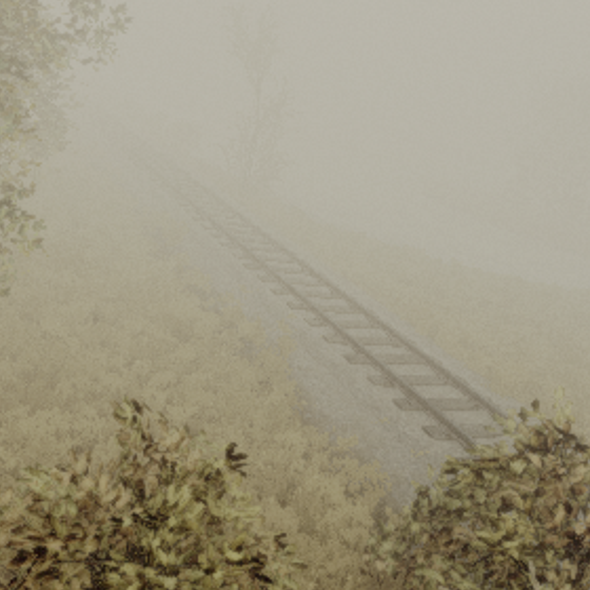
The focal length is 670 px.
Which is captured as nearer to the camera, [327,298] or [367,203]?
[327,298]

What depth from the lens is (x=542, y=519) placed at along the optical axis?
6.25m

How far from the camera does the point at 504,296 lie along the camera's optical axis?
25394mm

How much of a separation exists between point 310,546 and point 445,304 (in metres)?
13.3

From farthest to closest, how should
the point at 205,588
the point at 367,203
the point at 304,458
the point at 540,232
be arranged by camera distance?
the point at 540,232
the point at 367,203
the point at 304,458
the point at 205,588

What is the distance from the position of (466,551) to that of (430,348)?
34.6ft

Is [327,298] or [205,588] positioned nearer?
[205,588]

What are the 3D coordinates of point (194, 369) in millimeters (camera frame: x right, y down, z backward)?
(-1878, 1406, -13409)

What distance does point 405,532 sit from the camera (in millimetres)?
7799

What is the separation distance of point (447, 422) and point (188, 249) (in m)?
10.8

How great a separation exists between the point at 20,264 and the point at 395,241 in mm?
20455

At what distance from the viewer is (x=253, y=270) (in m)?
19.2

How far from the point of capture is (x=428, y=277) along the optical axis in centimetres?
2536

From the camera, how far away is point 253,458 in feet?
35.3

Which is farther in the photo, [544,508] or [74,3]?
[74,3]

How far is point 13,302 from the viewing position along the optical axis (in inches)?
553

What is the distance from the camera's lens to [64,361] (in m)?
11.9

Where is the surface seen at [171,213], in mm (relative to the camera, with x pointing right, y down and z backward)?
(-4214, -2917, -23959)

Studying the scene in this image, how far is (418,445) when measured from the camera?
38.0ft

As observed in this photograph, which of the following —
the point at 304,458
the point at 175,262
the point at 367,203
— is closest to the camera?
the point at 304,458

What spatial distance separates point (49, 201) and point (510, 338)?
49.0ft

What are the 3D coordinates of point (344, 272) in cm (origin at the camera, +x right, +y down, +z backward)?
(178, -82, -2300)
